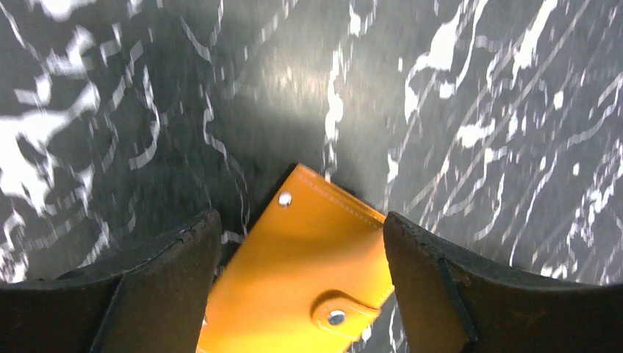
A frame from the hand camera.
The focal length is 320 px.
Calculate the distance from the point at x=493, y=20 to the point at x=443, y=79.
A. 17.8 centimetres
B. 6.1 centimetres
C. 3.6 centimetres
D. 10.4 centimetres
C.
The point at x=231, y=128 is how far from the point at x=350, y=152?
A. 5.7 centimetres
B. 4.0 centimetres
C. 8.1 centimetres
A.
Guess how far the point at x=350, y=152 is from the lens.
A. 43.1 centimetres
B. 15.5 centimetres
C. 9.3 centimetres
D. 25.9 centimetres
B.
Can you tell me whether the point at x=560, y=56 or the point at x=320, y=92 is closer to the camera?
A. the point at x=560, y=56
B. the point at x=320, y=92
B.
i need the depth for the point at x=368, y=223
A. 15.2 centimetres
B. 27.3 centimetres
A.
What's the depth to the point at x=231, y=128?
A. 28.0 centimetres
B. 14.0 centimetres
C. 7.0 centimetres
B.
What's the distance to the point at x=443, y=79 from the camera position?
A. 7.6 centimetres
B. 5.4 centimetres
C. 15.4 centimetres
D. 10.9 centimetres
C.
